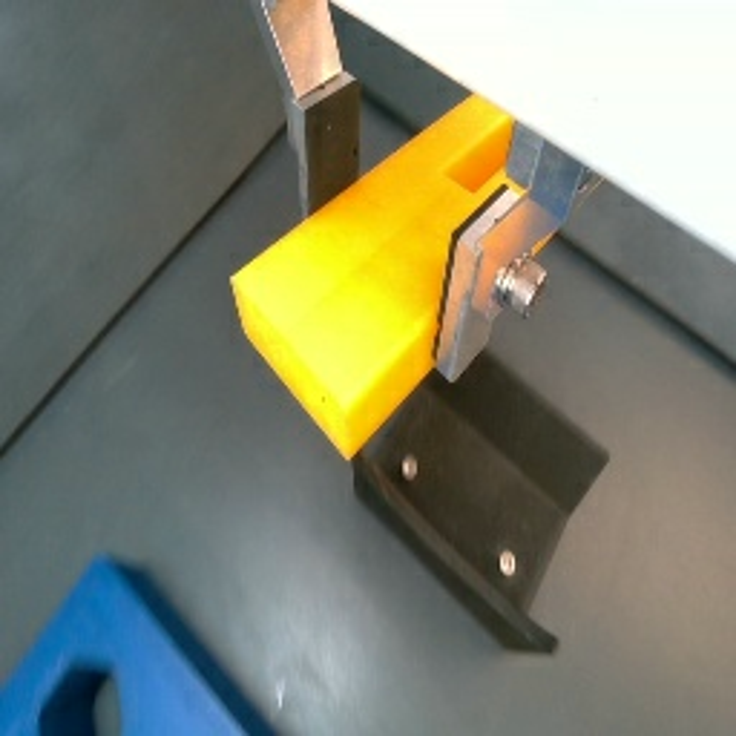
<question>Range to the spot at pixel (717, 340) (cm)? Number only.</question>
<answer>32.6</answer>
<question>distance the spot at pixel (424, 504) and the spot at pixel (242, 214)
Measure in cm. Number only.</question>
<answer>23.3</answer>
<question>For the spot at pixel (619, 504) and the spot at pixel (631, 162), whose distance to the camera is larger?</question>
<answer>spot at pixel (619, 504)</answer>
